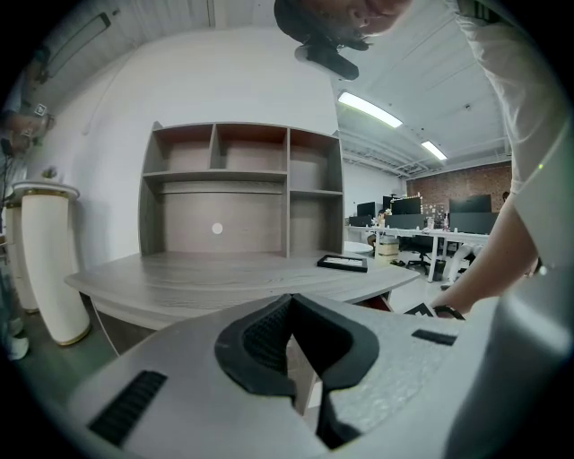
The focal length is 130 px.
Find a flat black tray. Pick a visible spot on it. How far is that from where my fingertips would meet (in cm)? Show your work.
Where the fingertips would meet: at (296, 289), depth ≈ 11.0 cm
Flat black tray: at (342, 262), depth ≈ 41.9 cm
Ahead = object depth - fingertip depth = 41.9 - 11.0 = 30.9 cm
Right of the fingertips ≈ 17.1 cm
Down from the fingertips ≈ 6.3 cm
Straight-line distance = √(ahead² + right² + down²) = √(30.9² + 17.1² + 6.3²) = 35.9 cm
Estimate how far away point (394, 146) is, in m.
2.664
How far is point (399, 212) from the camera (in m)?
2.069
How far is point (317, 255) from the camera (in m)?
0.572
